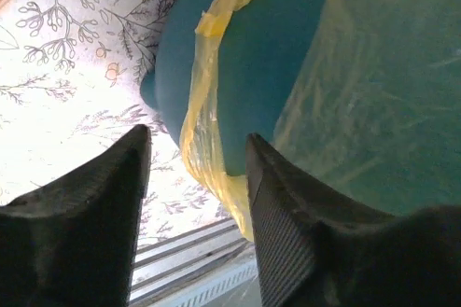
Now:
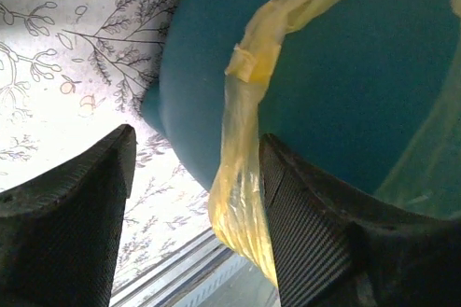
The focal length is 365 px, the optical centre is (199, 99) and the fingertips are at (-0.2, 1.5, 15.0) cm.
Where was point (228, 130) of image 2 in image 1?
[195, 75]
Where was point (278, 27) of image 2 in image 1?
[231, 2]
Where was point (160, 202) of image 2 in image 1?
[160, 179]
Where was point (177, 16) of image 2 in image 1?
[175, 9]
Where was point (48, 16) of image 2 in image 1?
out of view
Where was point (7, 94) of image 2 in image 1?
[61, 45]
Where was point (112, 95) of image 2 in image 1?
[132, 68]
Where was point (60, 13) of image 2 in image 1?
out of view
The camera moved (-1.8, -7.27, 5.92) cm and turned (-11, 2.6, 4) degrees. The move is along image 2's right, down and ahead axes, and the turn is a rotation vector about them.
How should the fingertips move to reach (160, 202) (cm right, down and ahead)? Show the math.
In image 1: (160, 179)
Lens distortion: small
Corrected for the turn = (160, 179) rotated by (11, -2.6, -4) degrees = (147, 111)
Shift in y = 111 - 202 = -91 px
Pixels from centre = 111 - 99 = 12 px
Depth = (focal length × move down - pixels from centre × move ahead) / shift = (365 × (-7.27) - 12 × 5.92) / (-91) = (-2653.55 - 71.04) / (-91) = -2724.59 / (-91) = 29.9 cm
Right of the camera = (x - centre x) × depth / focal length = (160 - 199) × 29.9 / 365 = -3.2 cm
Down from the camera = (y - centre y) × depth / focal length = (202 - 99) × 29.9 / 365 = 8.4 cm
From the fingertips = (right, down, depth) - fingertips = (-3.2, 8.4, 29.9) - (-0.2, 1.5, 15.0) = (-3.0, 6.9, 14.9) cm
Is that point where the fingertips would close? no
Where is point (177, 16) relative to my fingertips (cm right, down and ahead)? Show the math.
In image 1: (175, 9)
Lens distortion: small
Corrected for the turn = (175, 9) rotated by (11, -2.6, -4) degrees = (147, -68)
Shift in y = -68 - 16 = -84 px
Pixels from centre = -68 - 99 = -167 px
Depth = (focal length × move down - pixels from centre × move ahead) / shift = (365 × (-7.27) - (-167) × 5.92) / (-84) = (-2653.55 - (-988.64)) / (-84) = -1664.91 / (-84) = 19.8 cm
Right of the camera = (x - centre x) × depth / focal length = (177 - 199) × 19.8 / 365 = -1.2 cm
Down from the camera = (y - centre y) × depth / focal length = (16 - 99) × 19.8 / 365 = -4.5 cm
From the fingertips = (right, down, depth) - fingertips = (-1.2, -4.5, 19.8) - (-0.2, 1.5, 15.0) = (-1.0, -6.0, 4.8) cm
Is that point where the fingertips would close? no
